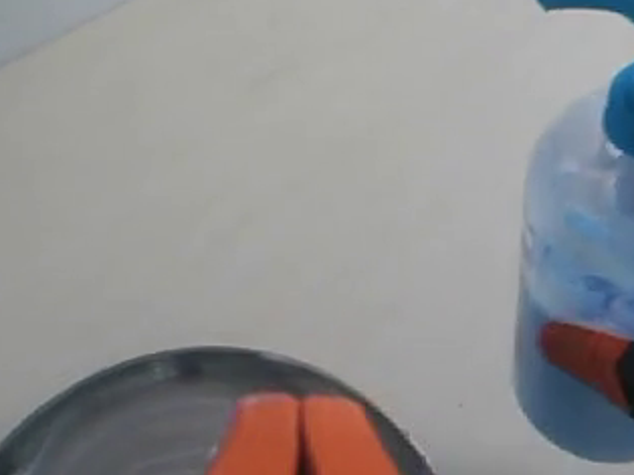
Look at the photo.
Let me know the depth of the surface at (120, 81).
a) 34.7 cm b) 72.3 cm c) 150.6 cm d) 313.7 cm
b) 72.3 cm
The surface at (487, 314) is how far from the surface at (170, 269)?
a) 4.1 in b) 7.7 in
b) 7.7 in
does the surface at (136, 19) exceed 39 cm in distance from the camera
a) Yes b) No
a) Yes
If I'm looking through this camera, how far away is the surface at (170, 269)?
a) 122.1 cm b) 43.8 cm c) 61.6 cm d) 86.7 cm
c) 61.6 cm
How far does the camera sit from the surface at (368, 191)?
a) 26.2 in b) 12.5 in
a) 26.2 in
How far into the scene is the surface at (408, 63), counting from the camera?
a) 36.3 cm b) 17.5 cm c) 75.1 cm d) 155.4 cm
c) 75.1 cm
